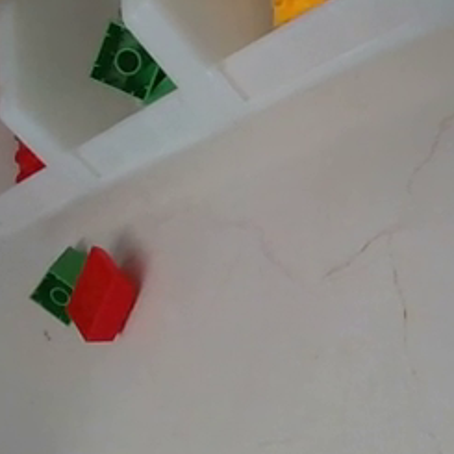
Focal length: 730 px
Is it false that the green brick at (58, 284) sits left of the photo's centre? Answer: No
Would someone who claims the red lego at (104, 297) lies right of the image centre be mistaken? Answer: Yes
